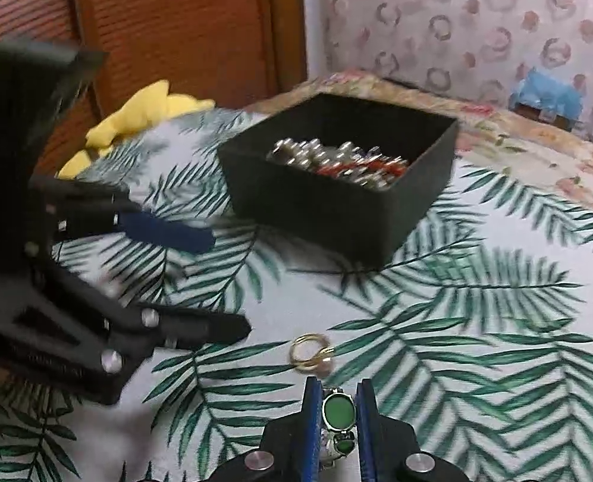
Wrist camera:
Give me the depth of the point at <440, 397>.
147 mm
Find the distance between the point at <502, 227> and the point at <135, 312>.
235 mm
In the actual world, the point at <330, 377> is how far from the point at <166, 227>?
125 mm
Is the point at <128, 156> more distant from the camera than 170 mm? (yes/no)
Yes
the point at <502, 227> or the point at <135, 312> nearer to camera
The point at <135, 312>
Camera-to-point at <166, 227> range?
206 mm
